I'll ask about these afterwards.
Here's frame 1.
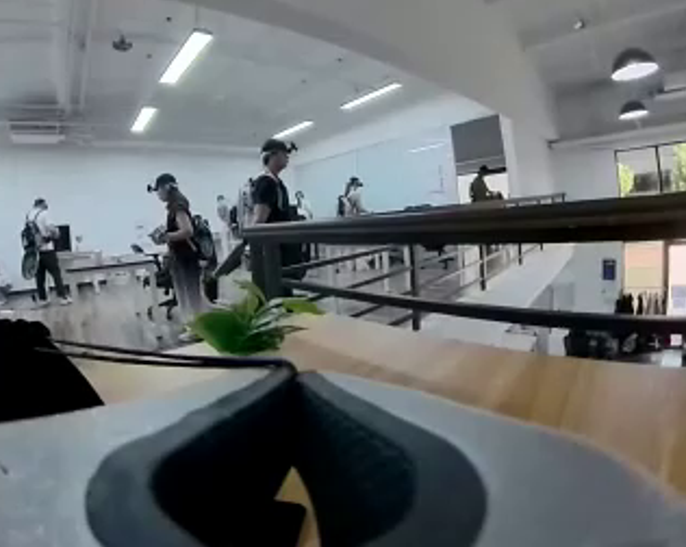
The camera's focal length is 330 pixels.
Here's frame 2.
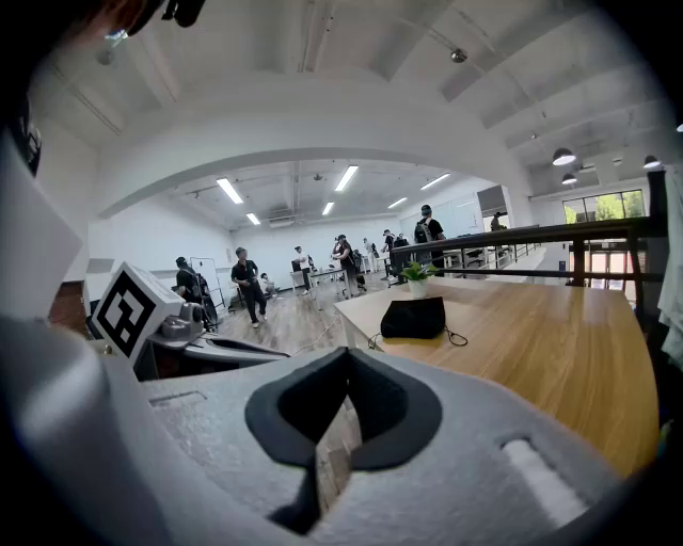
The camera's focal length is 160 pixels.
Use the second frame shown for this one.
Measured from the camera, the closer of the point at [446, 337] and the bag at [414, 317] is the point at [446, 337].
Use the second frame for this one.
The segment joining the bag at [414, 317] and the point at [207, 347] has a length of 0.6 m.
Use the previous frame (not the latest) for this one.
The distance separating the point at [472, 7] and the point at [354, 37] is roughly 2.3 m.
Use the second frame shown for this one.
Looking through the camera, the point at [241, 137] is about 1.2 m away.
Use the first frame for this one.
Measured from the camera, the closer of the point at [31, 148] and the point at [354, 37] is the point at [354, 37].
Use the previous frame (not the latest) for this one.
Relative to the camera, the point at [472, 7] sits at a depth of 2.9 m.
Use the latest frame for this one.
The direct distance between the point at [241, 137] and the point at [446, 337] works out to 2.1 m.
